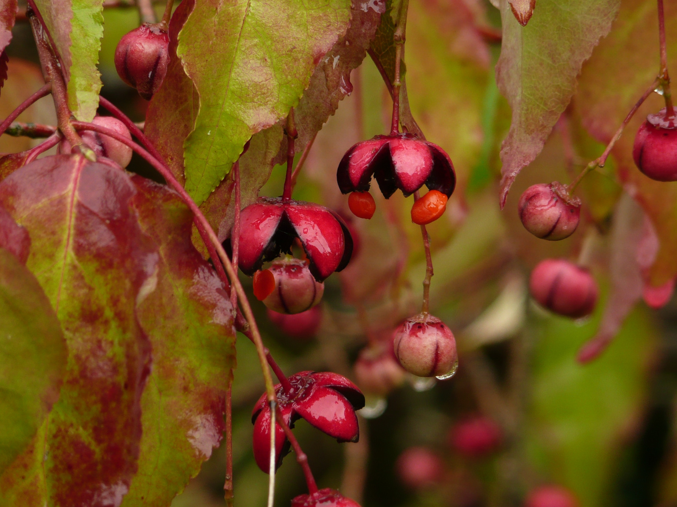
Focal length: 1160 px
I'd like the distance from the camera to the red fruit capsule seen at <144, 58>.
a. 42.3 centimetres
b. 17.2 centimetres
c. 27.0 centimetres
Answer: b.
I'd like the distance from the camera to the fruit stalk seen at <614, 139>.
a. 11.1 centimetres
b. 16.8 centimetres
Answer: b.
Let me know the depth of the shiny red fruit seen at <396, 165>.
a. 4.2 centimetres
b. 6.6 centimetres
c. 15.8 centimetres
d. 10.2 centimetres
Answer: c.
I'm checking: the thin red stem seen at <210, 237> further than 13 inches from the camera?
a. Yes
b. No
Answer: b.
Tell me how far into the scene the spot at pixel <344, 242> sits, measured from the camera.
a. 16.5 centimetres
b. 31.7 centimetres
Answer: a.
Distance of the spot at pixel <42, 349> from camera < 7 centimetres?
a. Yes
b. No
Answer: b.
